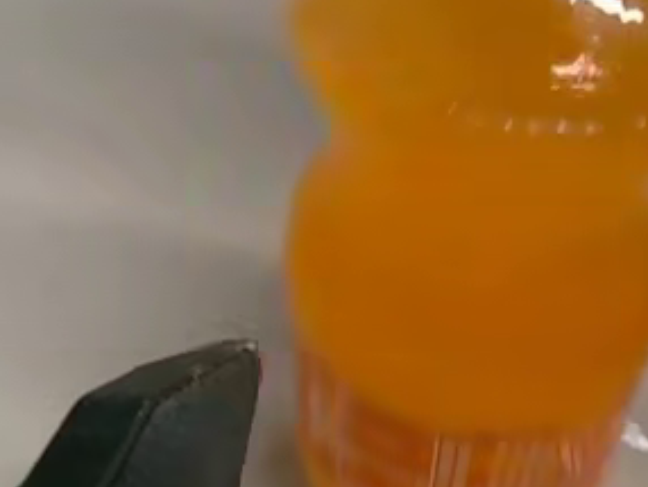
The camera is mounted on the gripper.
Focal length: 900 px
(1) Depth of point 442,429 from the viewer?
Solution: 12.1 cm.
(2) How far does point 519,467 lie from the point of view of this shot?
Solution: 12.7 cm.
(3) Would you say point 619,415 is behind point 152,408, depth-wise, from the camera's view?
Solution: Yes.
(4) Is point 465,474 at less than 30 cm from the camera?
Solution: Yes.
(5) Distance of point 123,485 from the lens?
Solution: 6.9 cm.
